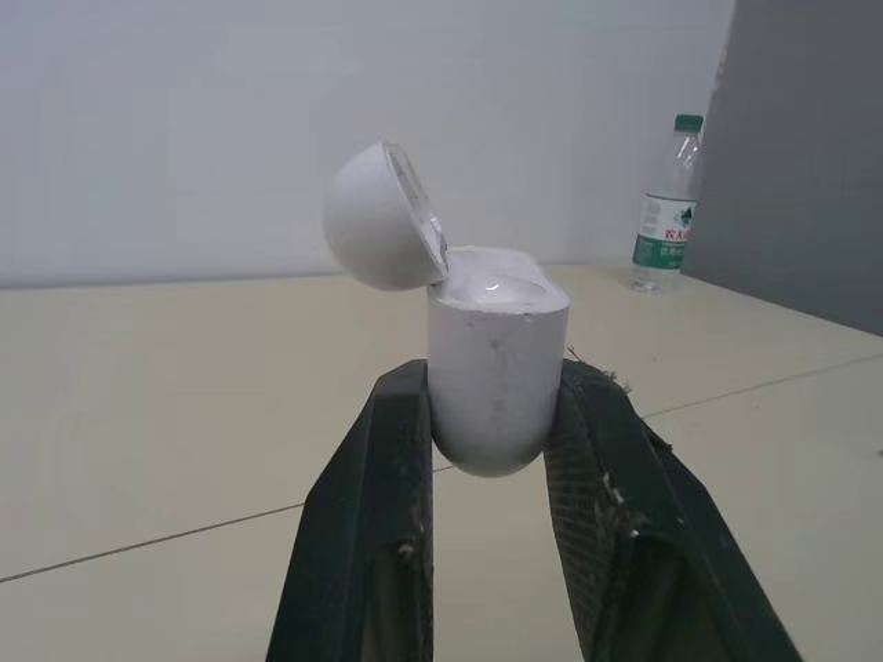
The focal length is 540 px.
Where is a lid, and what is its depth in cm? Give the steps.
Location: (384, 237)
Edges: (349, 160), (409, 288)
Apparent size = √((409 - 349)² + (288 - 160)²) = 141 px
Real size ≈ 1.9 cm
Depth = focal length × real size / apparent size = 540 × 1.9 / 141 = 7.3 cm
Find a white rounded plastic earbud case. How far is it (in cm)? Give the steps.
Location: (498, 313)
Edges: (378, 144), (542, 445)
Apparent size = √((542 - 378)² + (445 - 144)²) = 343 px
Real size ≈ 4.9 cm
Depth = focal length × real size / apparent size = 540 × 4.9 / 343 = 7.7 cm
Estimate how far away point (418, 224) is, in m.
0.072
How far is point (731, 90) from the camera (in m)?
0.826
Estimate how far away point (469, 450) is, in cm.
8.1
